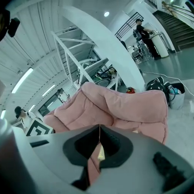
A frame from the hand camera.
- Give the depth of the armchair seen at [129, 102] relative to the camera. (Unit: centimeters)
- 30.7 centimeters
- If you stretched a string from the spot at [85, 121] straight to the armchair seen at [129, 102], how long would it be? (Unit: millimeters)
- 406 millimeters
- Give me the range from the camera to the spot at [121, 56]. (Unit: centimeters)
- 66.5 centimeters
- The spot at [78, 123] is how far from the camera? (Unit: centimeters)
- 49.2 centimeters
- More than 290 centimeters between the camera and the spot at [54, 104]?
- Yes
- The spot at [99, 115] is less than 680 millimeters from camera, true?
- Yes
